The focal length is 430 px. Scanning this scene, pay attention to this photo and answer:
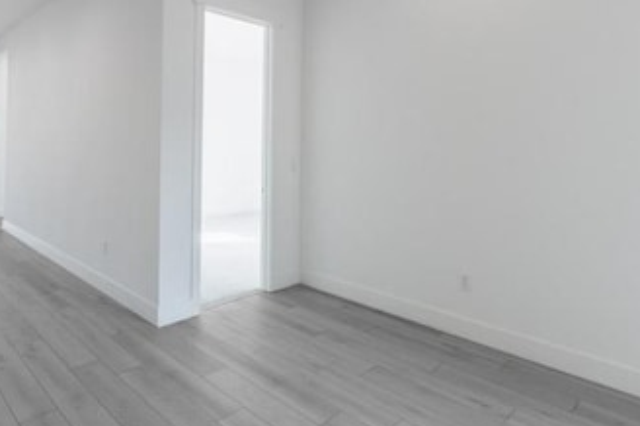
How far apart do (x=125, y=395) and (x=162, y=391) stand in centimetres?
18

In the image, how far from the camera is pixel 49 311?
307 cm

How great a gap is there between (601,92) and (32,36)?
5.60m

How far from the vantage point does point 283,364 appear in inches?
106

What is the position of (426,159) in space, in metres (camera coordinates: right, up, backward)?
(0.71, 0.43, -3.17)

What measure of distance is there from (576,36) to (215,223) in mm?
5436

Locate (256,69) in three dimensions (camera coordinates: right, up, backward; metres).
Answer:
(-1.16, 2.56, -7.07)

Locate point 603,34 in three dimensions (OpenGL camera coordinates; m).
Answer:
(1.52, 1.02, -2.47)

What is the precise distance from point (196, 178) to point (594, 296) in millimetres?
2491

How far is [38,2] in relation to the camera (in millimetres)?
4097

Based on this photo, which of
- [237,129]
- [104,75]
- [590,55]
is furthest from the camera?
[237,129]

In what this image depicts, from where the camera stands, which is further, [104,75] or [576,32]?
[104,75]

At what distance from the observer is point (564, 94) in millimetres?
2634

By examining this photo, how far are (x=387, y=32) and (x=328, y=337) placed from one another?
2.23 meters

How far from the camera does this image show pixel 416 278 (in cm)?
336

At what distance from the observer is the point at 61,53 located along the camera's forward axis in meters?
3.84

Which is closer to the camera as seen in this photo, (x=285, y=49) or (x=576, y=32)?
(x=576, y=32)

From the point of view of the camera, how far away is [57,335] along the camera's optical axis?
108 inches

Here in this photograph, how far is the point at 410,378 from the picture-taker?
2.66 meters

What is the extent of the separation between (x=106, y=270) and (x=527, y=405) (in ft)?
9.77

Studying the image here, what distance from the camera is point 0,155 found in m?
5.85

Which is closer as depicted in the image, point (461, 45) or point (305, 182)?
point (461, 45)

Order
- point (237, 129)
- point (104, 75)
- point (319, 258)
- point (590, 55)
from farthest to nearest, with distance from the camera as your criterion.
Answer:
point (237, 129)
point (319, 258)
point (104, 75)
point (590, 55)
